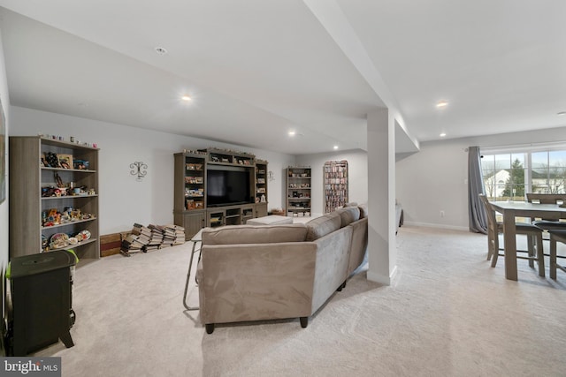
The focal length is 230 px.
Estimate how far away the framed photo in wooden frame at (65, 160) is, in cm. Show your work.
Opposite edges: (58, 161), (73, 161)
Actual size ≈ 22.4 cm
Size in pixels = 73 − 58 = 15 px
Distance = focal length × actual size / size in pixels = 230 × 22.4 / 15 = 343.5 cm
